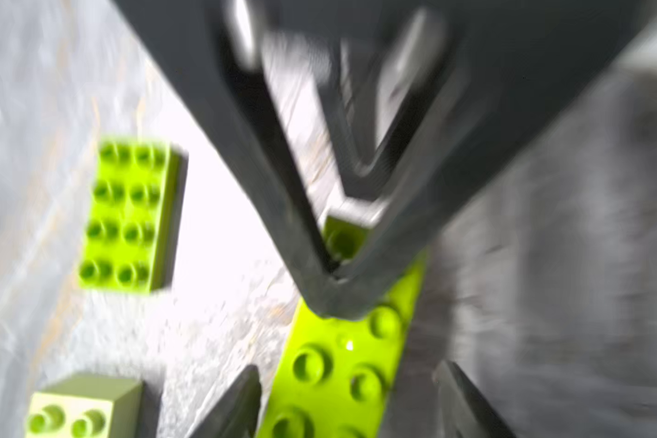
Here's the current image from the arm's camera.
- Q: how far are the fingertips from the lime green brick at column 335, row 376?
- 0.4 inches
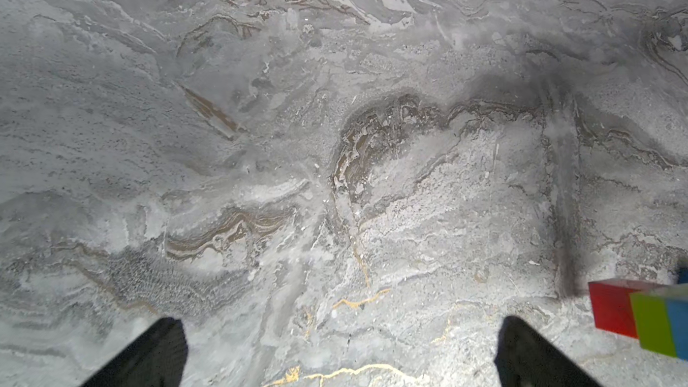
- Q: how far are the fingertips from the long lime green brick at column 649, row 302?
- 10.0 inches
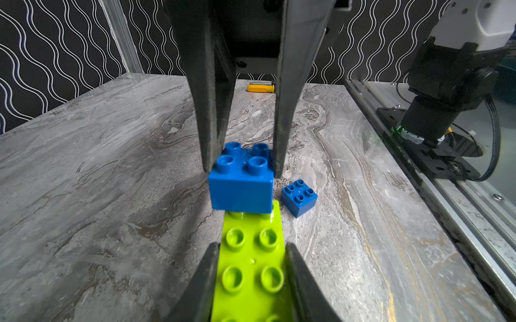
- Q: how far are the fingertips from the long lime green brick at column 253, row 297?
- 1.1 inches
